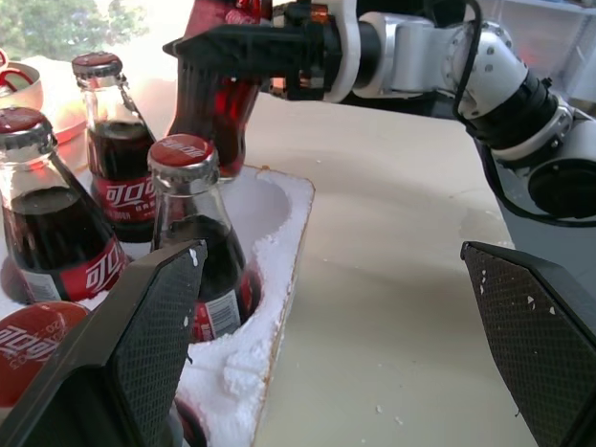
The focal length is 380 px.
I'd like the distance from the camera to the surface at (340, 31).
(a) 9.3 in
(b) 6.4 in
a
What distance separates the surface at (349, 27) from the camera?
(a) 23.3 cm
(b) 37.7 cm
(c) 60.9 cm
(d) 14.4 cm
a
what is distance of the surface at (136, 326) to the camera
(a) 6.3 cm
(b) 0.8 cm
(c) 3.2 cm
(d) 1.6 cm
a
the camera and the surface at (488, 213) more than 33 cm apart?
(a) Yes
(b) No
a
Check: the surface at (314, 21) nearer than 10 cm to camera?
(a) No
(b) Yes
a
